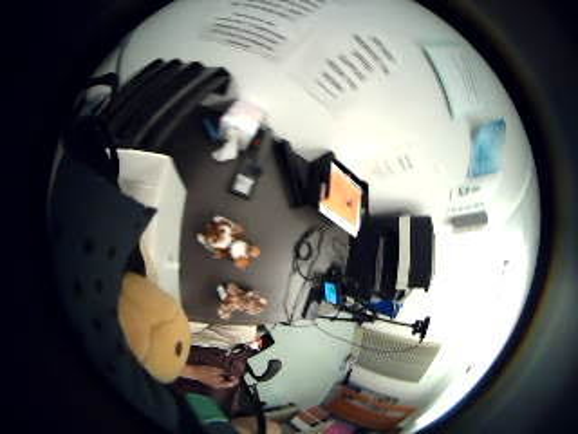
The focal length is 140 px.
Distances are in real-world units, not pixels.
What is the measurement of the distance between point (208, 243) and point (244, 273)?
167mm

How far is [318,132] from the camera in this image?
0.50 m

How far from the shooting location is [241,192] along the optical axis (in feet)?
1.44

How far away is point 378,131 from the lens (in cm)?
41.2

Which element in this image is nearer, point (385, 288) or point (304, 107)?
point (304, 107)

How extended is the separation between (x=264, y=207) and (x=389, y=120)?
1.824 ft

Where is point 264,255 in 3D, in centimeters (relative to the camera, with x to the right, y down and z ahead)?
(-10.5, 17.0, 47.5)

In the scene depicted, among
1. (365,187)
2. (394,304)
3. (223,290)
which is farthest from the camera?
(394,304)

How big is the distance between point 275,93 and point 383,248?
116.6 cm

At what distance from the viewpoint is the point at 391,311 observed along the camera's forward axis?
4.427 feet

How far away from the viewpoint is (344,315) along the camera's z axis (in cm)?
170.8

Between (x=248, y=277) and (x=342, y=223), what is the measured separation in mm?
451

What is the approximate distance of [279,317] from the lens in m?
0.46

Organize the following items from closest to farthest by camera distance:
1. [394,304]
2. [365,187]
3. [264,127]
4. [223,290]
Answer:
[223,290]
[264,127]
[365,187]
[394,304]

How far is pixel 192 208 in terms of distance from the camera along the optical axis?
36.1cm

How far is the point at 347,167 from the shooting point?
2.149 ft

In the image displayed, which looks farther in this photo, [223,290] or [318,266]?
[318,266]

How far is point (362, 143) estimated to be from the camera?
1.627 ft

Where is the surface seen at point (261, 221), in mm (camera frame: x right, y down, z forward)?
(-119, 46, 492)

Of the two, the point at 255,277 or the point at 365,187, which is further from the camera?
the point at 365,187

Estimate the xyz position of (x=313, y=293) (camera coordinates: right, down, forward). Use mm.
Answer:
(92, 389, 559)

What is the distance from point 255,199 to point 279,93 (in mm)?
385

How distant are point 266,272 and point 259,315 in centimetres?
17.4
